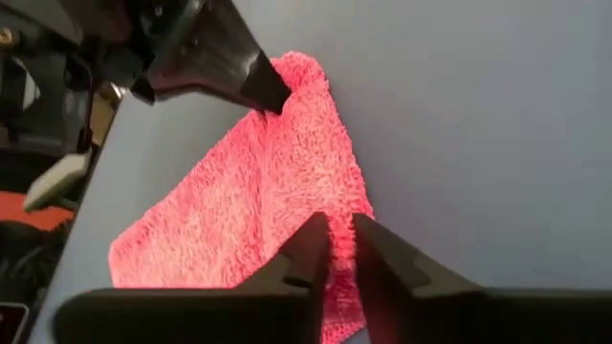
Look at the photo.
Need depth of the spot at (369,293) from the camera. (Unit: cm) 8.2 centimeters.
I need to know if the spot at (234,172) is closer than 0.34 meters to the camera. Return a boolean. True
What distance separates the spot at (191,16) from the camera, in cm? 12.6 centimeters.
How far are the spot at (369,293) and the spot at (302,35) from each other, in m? 0.151 meters.
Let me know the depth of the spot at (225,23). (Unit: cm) 13.7 centimeters.
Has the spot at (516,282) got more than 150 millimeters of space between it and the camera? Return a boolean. False
